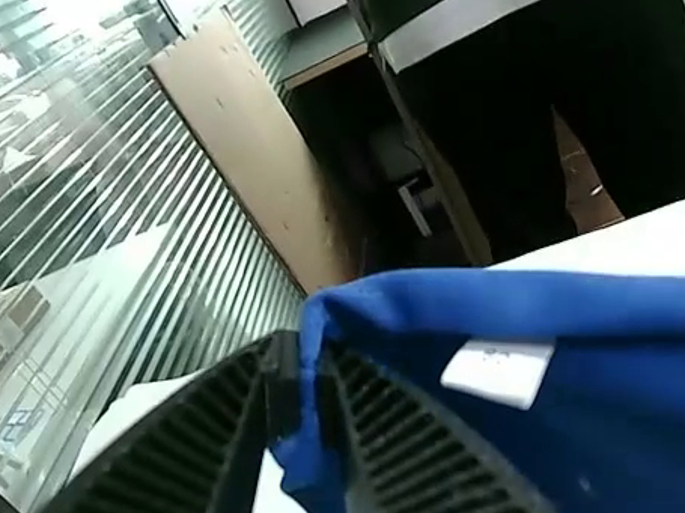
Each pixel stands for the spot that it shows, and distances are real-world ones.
Q: Can you estimate how far the point at <657, 116> is from the point at <118, 118>?
A: 0.804 metres
Q: For this image, is the point at <103, 426> less than 0.46 metres away from the camera? Yes or no?
A: no
Q: Is the distance from the camera to the point at <118, 118> smaller than the distance from the camera to the point at <325, 253>? Yes or no?
A: yes
Q: Which is the more faraway one, the point at <51, 324> or the point at <637, 172>?
A: the point at <637, 172>
